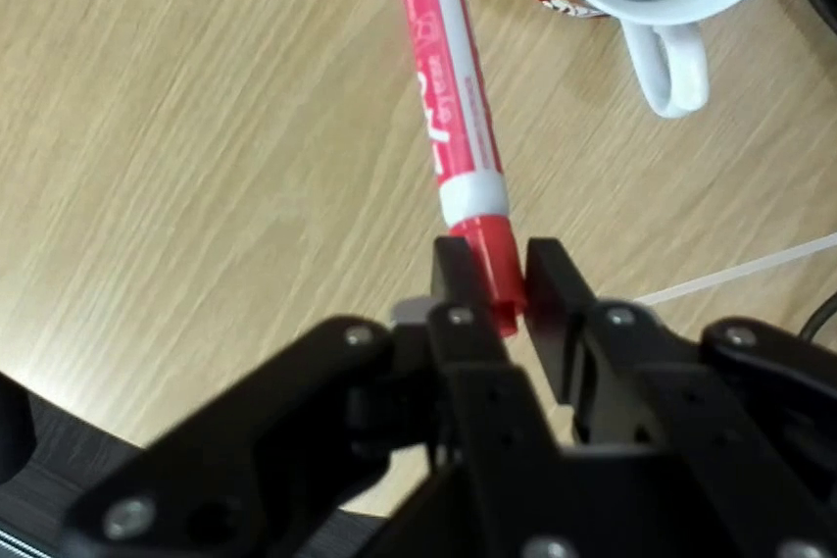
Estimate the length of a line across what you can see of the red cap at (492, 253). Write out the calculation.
Real size ≈ 2.4 cm
Edges: (475, 218), (521, 312)
Apparent size = sqrt((521 - 475)^2 + (312 - 218)^2) = 105 px
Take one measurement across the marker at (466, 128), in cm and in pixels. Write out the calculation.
Real size ≈ 1.6 cm
Edges: (430, 135), (491, 124)
Apparent size = sqrt((491 - 430)^2 + (135 - 124)^2) = 62 px
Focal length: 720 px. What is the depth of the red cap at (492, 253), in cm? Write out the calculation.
Depth = focal length * real size / apparent size = 720 * 2.4 / 105 = 16.5 cm
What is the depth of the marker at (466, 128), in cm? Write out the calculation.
Depth = focal length * real size / apparent size = 720 * 1.6 / 62 = 18.6 cm
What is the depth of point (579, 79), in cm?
34.9
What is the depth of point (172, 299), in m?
0.393
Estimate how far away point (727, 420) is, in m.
0.093
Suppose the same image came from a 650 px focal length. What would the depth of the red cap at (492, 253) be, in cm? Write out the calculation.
Depth = focal length * real size / apparent size = 650 * 2.4 / 105 = 14.9 cm
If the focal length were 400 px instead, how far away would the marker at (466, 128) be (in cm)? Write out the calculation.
Depth = focal length * real size / apparent size = 400 * 1.6 / 62 = 10.3 cm
